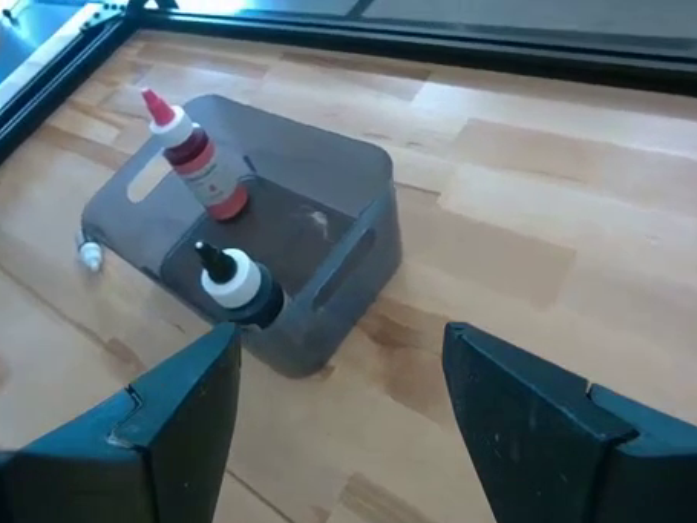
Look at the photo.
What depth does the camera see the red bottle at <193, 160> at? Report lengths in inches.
13.7 in
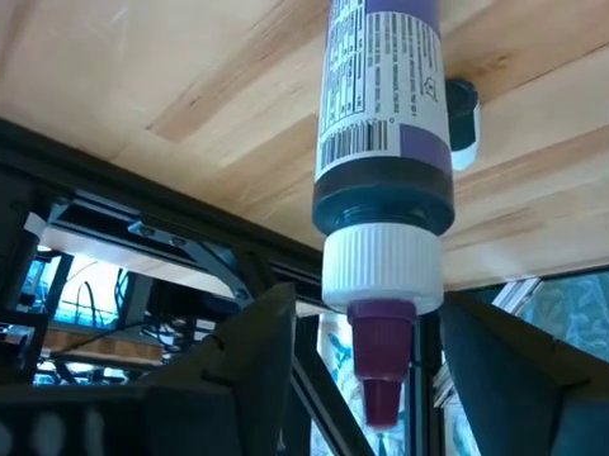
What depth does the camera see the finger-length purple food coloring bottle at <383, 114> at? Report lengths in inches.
3.7 in
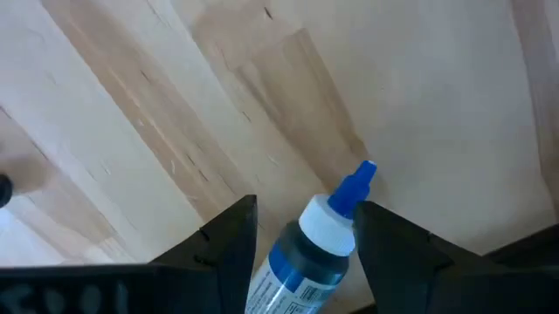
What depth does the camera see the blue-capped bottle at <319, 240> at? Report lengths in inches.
4.7 in
